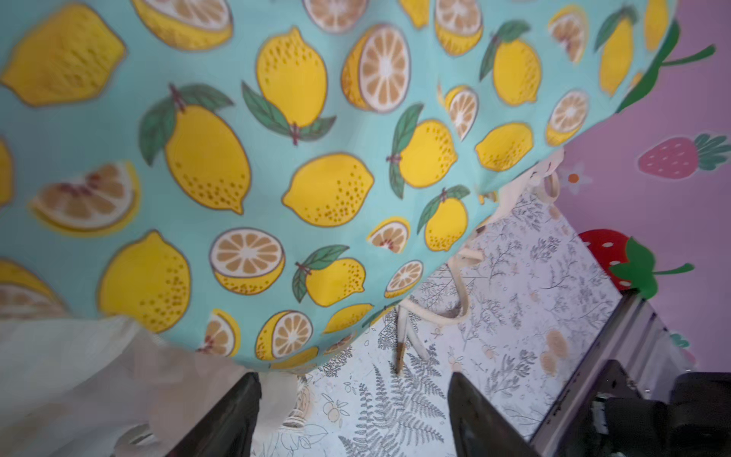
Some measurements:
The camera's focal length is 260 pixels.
How far is the fern sheet located at (534, 285) displaced sideways from the gripper fingers? Report lengths in inches. Don't use digits.
Eleven inches right
Along the gripper's forward direction, how far do the fingertips have left to the fern sheet located at (534, 285)? Report lengths in inches. Don't use digits.
Ten inches
